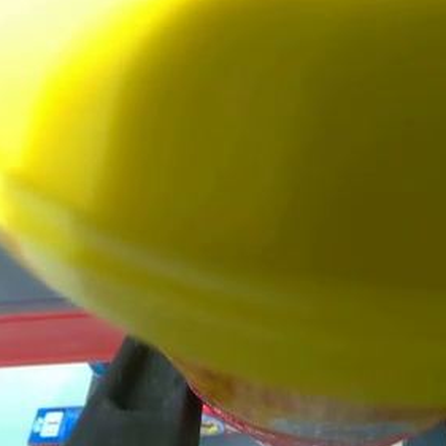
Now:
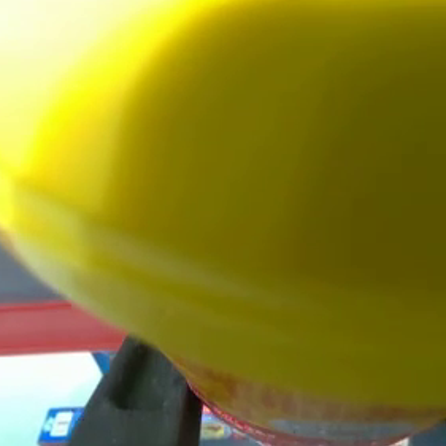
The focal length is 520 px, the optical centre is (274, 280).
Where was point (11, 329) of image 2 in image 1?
out of view
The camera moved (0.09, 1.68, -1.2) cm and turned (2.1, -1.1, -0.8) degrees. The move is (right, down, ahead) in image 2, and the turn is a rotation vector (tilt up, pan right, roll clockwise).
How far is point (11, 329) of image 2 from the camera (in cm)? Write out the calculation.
Same point in image 1: out of view, so can't triangulate
Depth ≈ 36.1 cm
